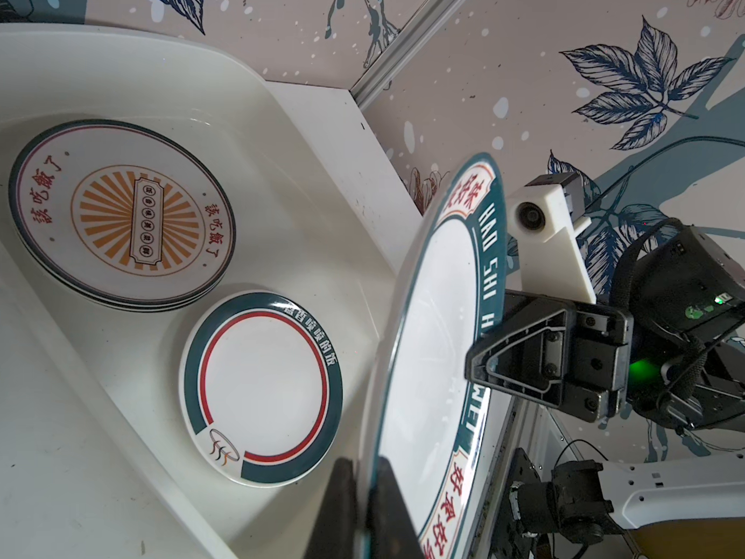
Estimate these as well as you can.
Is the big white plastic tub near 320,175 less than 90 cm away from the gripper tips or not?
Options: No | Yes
Yes
